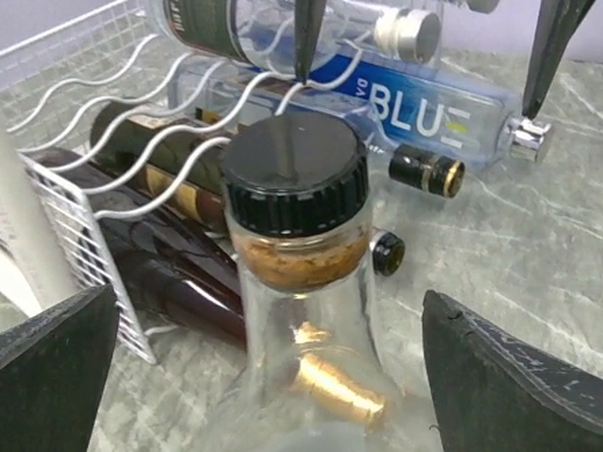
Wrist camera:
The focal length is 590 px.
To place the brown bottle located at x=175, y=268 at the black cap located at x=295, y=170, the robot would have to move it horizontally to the right in the image.
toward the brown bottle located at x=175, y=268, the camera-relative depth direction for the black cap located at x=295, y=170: farther
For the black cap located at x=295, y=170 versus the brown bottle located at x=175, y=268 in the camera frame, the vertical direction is up.
